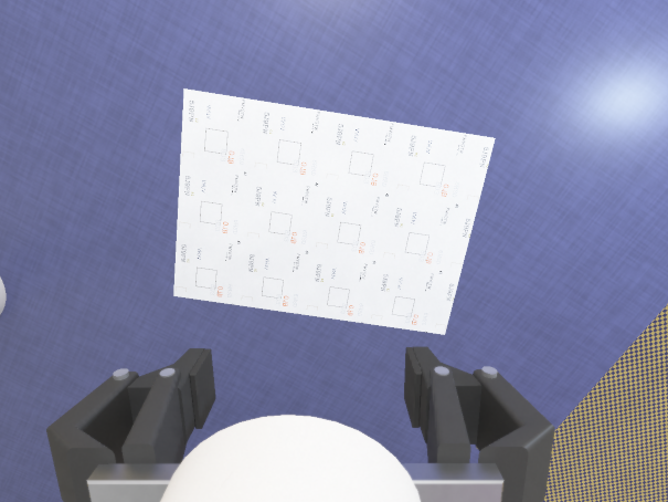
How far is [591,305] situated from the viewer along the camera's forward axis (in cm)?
43.3

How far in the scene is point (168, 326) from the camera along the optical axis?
1.431ft

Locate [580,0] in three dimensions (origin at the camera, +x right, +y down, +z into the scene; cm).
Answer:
(21.5, -21.9, 35.1)

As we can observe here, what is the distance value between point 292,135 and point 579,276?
1.082 ft

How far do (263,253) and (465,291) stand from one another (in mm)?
217

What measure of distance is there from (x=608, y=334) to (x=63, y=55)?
616 millimetres

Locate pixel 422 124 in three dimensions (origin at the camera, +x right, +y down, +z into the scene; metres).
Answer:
(0.083, -0.120, 0.379)

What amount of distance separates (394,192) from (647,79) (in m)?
0.250

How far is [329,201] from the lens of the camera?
1.308 ft

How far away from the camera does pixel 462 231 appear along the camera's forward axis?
408 millimetres

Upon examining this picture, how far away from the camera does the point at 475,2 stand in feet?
1.151

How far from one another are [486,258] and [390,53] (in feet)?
0.727

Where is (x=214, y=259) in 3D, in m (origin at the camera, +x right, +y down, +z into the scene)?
(-0.125, 0.009, 0.415)

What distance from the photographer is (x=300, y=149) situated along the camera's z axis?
38.4 centimetres

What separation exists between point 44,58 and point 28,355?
1.039ft

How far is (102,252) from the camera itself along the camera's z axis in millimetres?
412

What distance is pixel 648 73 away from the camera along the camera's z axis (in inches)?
14.50

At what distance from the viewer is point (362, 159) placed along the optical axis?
38.7 centimetres
